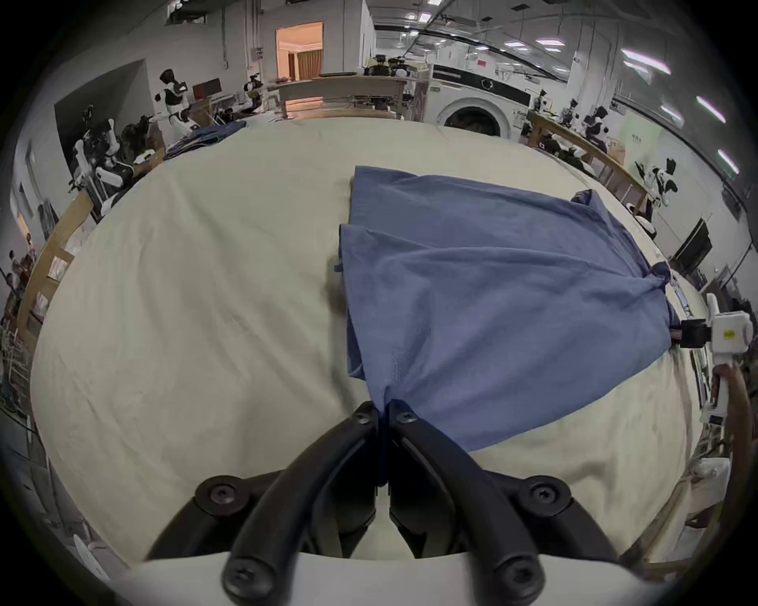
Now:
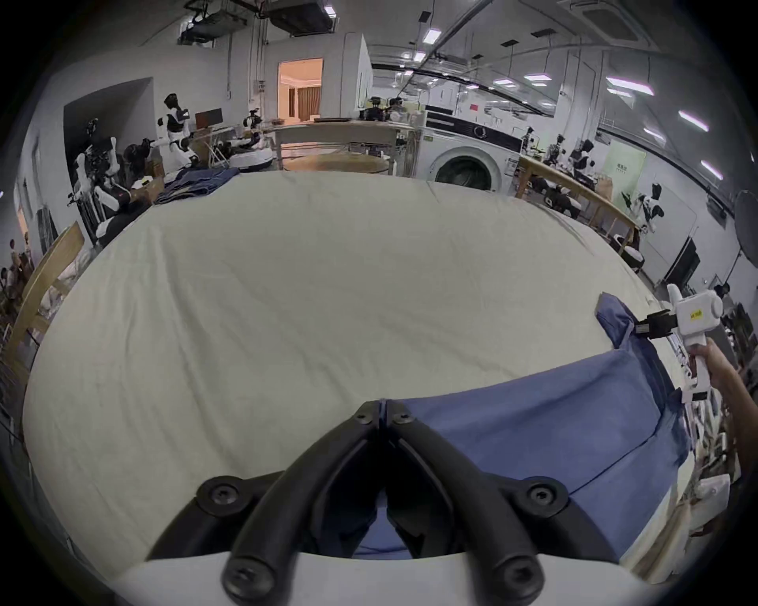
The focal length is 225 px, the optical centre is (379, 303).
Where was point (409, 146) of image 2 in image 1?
[416, 101]
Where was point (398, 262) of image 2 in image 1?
[407, 173]
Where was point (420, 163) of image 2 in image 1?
[427, 113]
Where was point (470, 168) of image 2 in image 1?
[479, 121]
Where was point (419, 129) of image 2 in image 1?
[425, 81]
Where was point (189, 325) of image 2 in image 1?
[208, 226]
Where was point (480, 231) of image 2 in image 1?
[486, 161]
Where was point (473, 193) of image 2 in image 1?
[482, 136]
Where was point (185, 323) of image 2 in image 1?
[204, 226]
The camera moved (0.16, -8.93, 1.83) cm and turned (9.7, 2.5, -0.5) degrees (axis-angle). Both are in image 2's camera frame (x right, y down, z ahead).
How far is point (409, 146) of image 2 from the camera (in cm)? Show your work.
In image 1: (416, 101)
Lens distortion: too large to triangulate
Depth ≈ 109.4 cm
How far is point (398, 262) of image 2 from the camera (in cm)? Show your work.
In image 1: (407, 173)
Lens distortion: too large to triangulate
Depth ≈ 33.3 cm
